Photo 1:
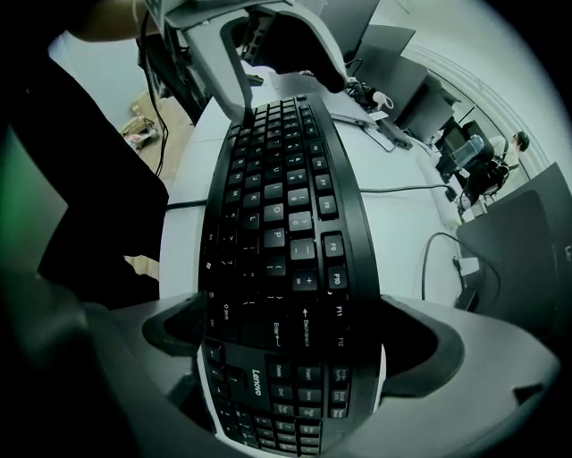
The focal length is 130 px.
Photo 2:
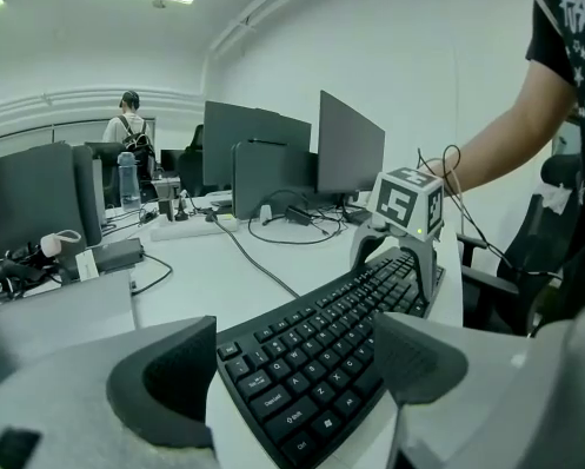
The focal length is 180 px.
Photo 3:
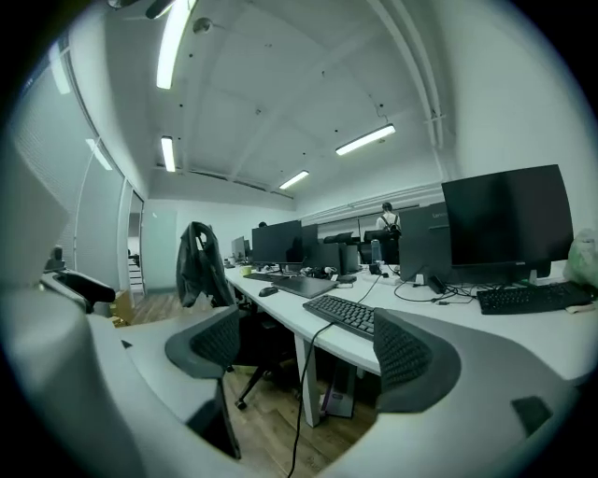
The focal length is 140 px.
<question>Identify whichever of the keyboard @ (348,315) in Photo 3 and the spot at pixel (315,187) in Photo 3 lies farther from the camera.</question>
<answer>spot at pixel (315,187) in Photo 3</answer>
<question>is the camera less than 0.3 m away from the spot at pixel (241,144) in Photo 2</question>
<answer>no</answer>
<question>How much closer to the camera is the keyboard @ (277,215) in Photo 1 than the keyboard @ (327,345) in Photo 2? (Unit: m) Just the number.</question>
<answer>0.050</answer>
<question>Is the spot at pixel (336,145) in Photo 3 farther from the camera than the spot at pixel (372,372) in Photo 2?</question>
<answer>yes</answer>
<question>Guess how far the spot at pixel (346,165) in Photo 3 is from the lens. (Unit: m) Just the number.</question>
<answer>3.672</answer>
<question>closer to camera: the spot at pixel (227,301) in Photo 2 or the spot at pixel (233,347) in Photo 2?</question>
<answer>spot at pixel (233,347) in Photo 2</answer>
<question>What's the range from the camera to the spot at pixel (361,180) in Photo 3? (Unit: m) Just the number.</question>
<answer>3.399</answer>
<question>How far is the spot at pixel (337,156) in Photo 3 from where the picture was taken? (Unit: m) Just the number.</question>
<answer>3.561</answer>
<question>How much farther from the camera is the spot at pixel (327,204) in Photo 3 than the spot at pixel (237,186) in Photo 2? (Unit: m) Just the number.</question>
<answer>3.847</answer>
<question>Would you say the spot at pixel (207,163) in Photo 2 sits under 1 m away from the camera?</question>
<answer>yes</answer>
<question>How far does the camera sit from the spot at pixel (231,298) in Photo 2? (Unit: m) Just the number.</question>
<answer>0.245</answer>
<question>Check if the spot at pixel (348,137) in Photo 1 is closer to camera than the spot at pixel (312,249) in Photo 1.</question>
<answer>no</answer>
